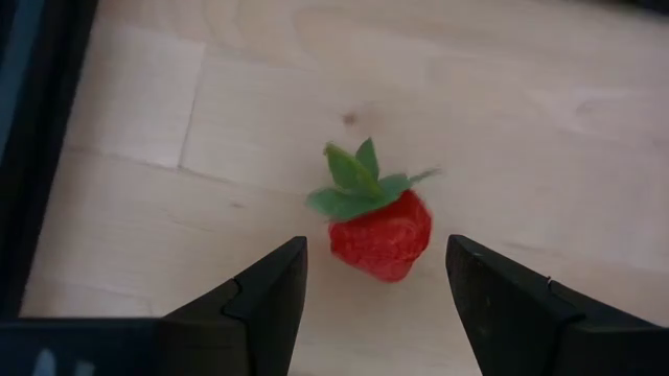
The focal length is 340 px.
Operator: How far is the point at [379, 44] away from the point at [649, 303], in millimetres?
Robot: 144mm
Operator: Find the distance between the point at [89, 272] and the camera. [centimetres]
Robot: 11.4cm
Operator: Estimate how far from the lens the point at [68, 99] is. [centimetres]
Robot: 11.1cm
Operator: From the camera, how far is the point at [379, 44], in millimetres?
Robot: 122mm
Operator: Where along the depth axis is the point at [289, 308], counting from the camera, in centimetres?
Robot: 8.1cm
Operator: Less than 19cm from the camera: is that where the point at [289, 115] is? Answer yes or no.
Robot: yes
